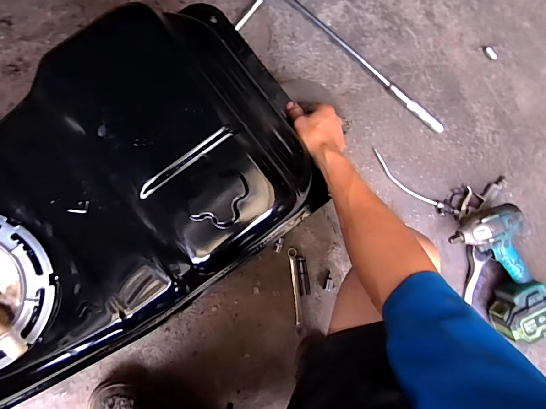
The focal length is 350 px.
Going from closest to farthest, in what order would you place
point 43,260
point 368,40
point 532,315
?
point 43,260
point 532,315
point 368,40

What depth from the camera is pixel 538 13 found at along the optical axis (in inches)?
31.81

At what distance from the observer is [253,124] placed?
0.452 metres

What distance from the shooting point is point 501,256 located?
2.168 feet

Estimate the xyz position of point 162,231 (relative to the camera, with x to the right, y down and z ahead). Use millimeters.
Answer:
(-131, 33, 420)

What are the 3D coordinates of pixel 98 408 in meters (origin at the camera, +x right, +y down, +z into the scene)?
(-0.309, 0.364, 0.633)

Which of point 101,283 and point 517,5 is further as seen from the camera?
point 517,5

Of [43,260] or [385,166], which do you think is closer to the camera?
[43,260]

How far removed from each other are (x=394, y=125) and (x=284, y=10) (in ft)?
1.138

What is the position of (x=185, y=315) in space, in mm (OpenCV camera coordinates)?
(-176, 227, 715)

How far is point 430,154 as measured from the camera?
73.4 centimetres

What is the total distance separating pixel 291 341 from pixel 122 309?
40.0 cm

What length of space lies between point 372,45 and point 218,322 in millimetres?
679

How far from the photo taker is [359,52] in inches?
29.24

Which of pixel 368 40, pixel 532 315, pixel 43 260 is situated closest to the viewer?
pixel 43 260

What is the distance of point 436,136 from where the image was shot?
736 millimetres

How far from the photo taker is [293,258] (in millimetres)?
742

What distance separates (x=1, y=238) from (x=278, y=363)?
52.8cm

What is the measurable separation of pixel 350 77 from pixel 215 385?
0.699m

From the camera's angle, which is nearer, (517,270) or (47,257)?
(47,257)

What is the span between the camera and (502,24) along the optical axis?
31.07 inches

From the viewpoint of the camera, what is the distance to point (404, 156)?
2.400ft

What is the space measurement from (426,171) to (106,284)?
2.080ft
